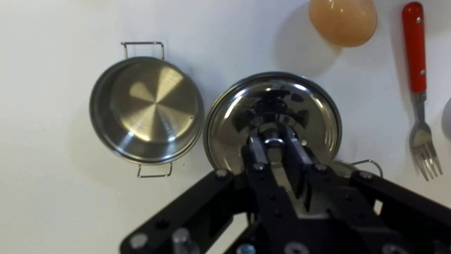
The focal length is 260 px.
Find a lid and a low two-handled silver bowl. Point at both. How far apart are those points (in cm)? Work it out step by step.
Lid: pixel (225, 134), depth ≈ 18.1 cm
Low two-handled silver bowl: pixel (148, 109), depth ≈ 25.1 cm
Difference across the image ≈ 7.9 cm
Depth difference = 25.1 - 18.1 = 7.0 cm
Total distance = sqrt(difference across the image^2 + depth difference^2) = sqrt(7.9^2 + 7.0^2) = 10.6 cm
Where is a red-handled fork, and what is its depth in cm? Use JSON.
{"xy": [415, 53], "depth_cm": 24.0}
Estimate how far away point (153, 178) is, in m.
0.289
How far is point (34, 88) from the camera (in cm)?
25.1
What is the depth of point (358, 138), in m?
0.281
